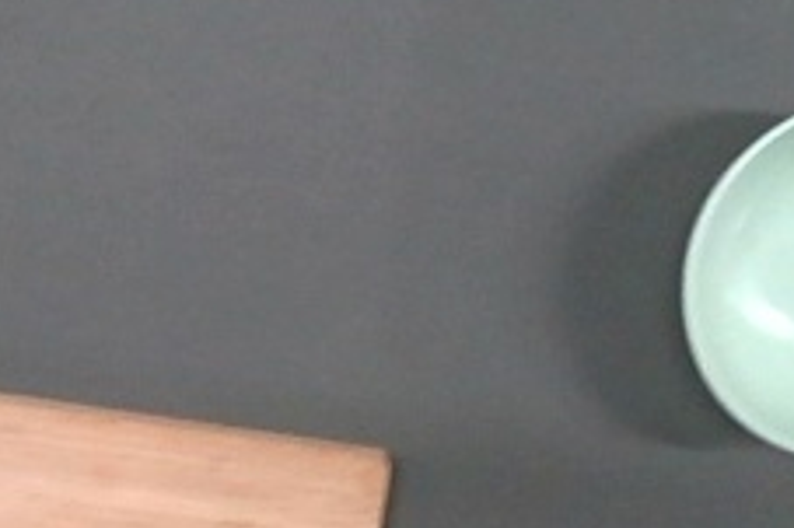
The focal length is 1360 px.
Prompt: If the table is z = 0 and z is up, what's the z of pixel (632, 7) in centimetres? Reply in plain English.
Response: Its height is 0.0 cm.

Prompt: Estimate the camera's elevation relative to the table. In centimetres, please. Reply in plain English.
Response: It's 53.6 cm up.

